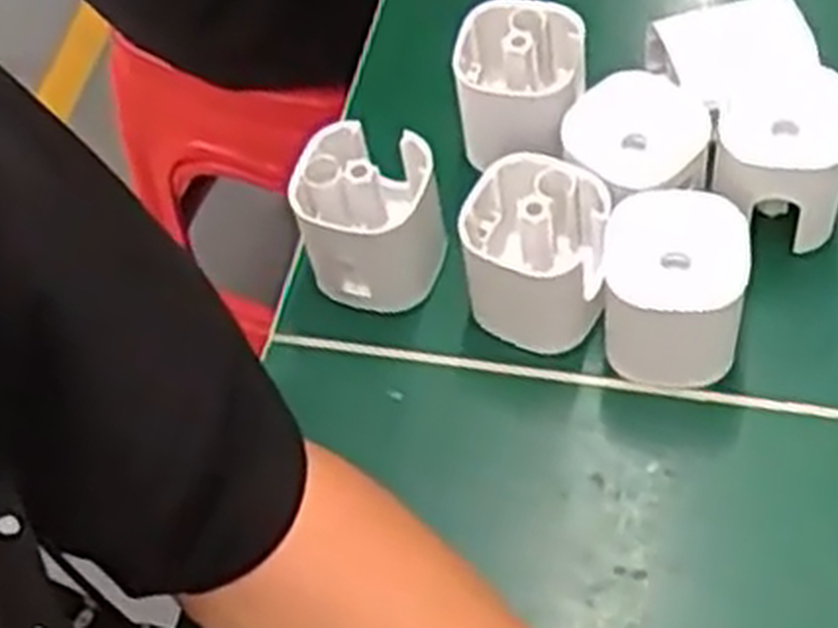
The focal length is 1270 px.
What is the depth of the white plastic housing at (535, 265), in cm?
51.4
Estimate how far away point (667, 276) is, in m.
0.48
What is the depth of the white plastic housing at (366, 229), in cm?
53.4
